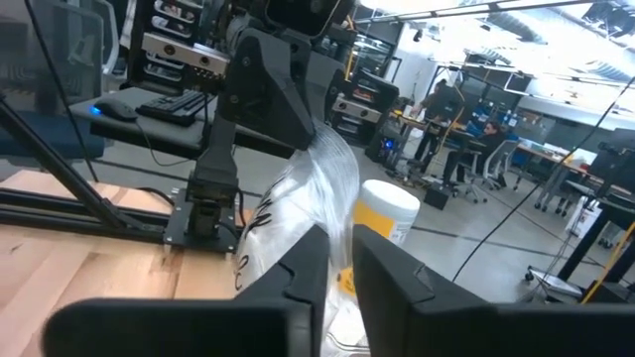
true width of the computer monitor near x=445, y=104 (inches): 16.2
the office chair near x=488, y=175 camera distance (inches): 206.4
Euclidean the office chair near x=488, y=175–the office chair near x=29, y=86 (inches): 222.3
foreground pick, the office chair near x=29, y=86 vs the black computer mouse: black computer mouse
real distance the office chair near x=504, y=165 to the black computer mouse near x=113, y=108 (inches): 224.5
